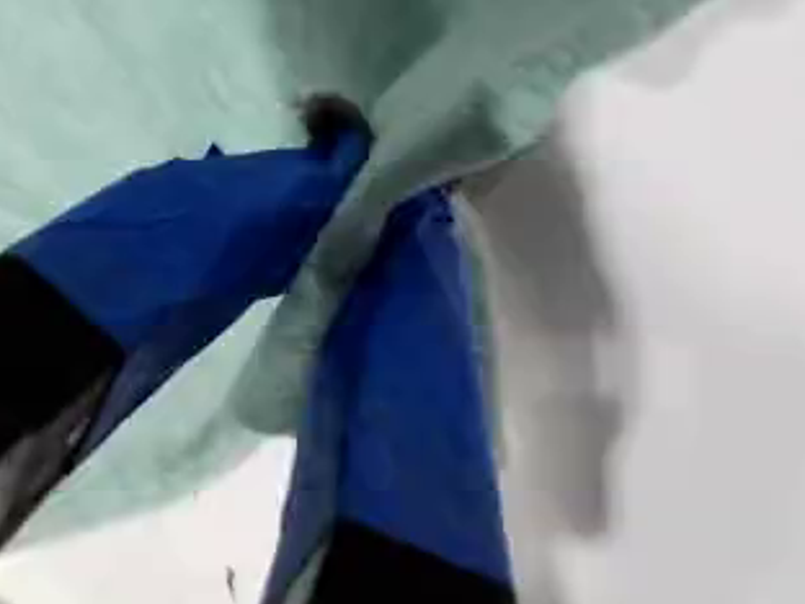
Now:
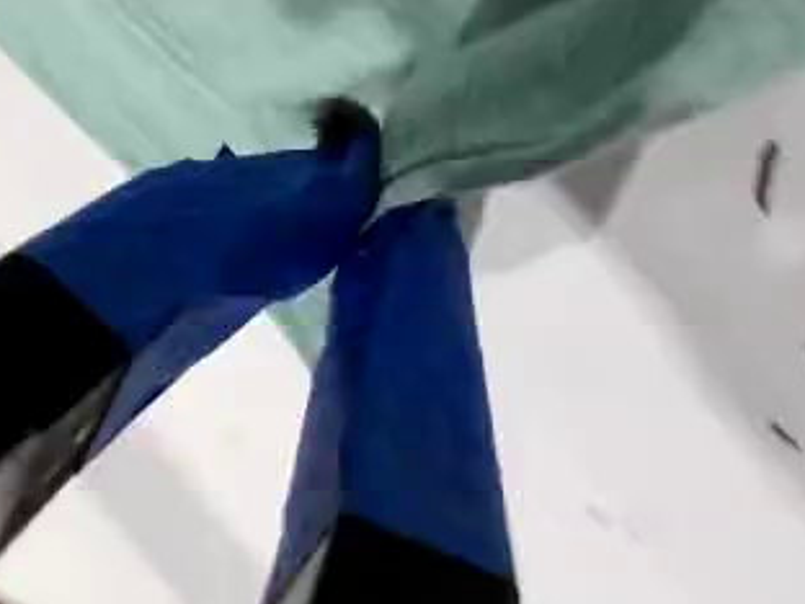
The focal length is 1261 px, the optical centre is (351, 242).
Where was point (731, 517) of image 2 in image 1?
[180, 583]
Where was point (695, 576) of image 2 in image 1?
out of view
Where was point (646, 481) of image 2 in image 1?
[130, 562]
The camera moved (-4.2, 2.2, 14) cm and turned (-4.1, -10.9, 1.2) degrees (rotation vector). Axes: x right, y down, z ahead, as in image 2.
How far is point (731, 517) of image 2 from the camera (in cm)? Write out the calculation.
Same point in image 1: (180, 583)
Lens distortion: small
Without the rotation = (180, 583) rotated by (4.1, 10.9, -1.2) degrees = (428, 487)
Parallax in x = 428 - 731 = -303 px
Pixels from centre = 428 - 351 = 77 px
Depth = (focal length * move right - pixels from centre * move ahead) / parallax = (1261 * (-4.2) - 77 * 14) / (-303) = (-5296.2 - 1078) / (-303) = -6374.2 / (-303) = 21.0 cm
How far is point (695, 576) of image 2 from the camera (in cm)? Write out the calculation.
Same point in image 1: out of view, so can't triangulate
Estimated depth: about 22.6 cm
